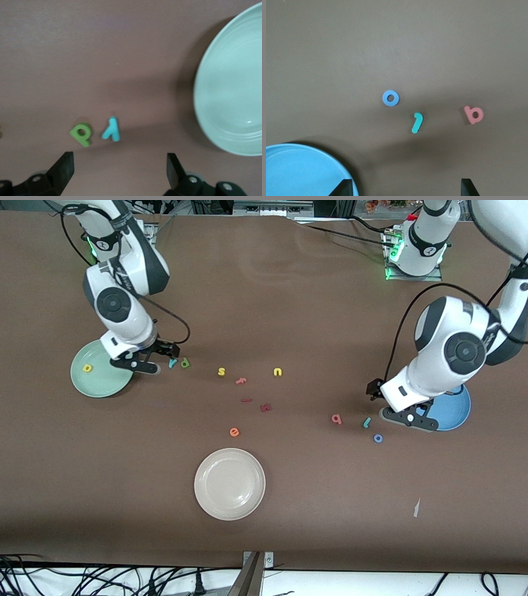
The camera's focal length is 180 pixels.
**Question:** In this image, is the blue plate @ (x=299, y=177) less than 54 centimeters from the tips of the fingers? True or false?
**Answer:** True

